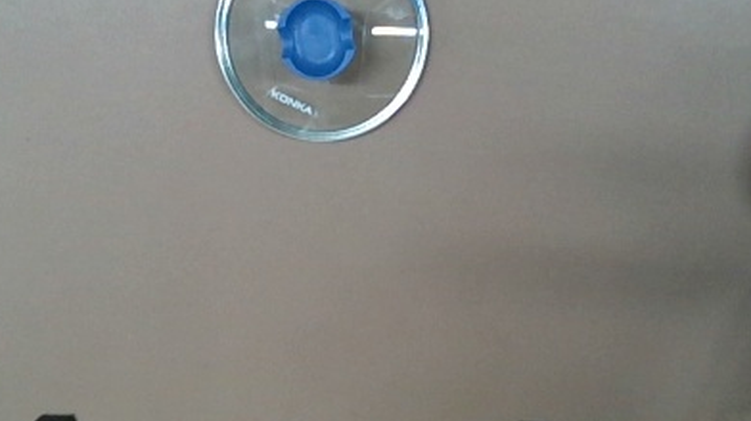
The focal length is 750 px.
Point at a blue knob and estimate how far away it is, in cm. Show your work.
Position in the image: (315, 27)
Edges: (282, 42), (352, 33)
Span in pixels = sqrt((352 - 282)^2 + (42 - 33)^2) = 71 px
Real span ≈ 5.3 cm
Depth = focal length * real span / span in pixels = 750 * 5.3 / 71 = 56.0 cm
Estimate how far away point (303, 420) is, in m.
0.68
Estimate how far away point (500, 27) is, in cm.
60.1
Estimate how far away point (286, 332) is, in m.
0.66
